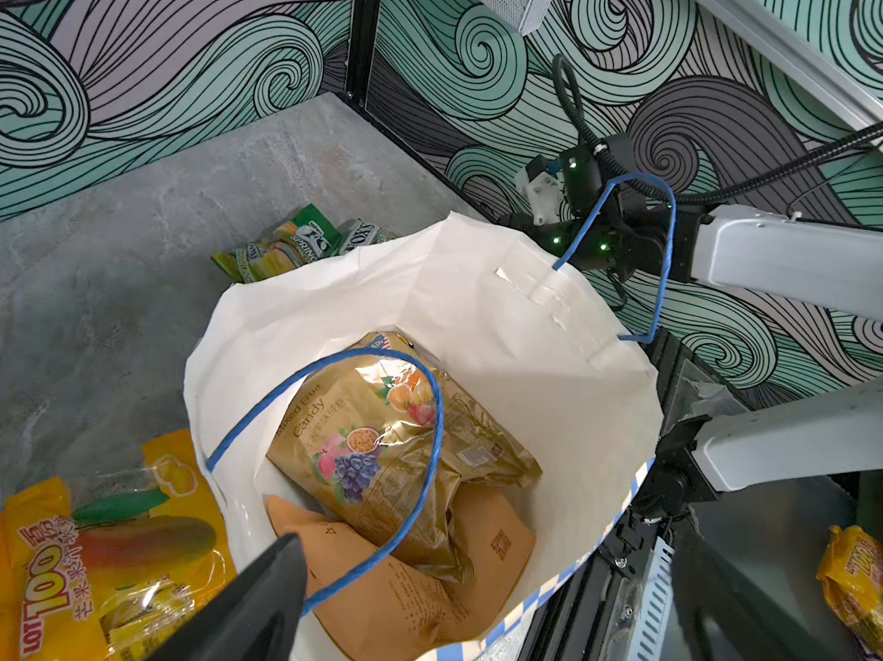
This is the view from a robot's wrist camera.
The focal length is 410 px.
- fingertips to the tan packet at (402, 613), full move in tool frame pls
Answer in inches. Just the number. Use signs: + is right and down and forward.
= (-2.5, +9.5, +4.8)
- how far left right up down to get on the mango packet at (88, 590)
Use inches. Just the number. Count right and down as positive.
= (-10.9, +7.8)
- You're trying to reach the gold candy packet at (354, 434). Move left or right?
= left
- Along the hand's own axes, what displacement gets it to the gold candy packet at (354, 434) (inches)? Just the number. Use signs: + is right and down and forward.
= (-5.0, +7.4, +9.7)
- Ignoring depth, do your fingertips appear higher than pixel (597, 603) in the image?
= yes
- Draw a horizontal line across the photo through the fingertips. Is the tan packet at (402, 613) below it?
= yes
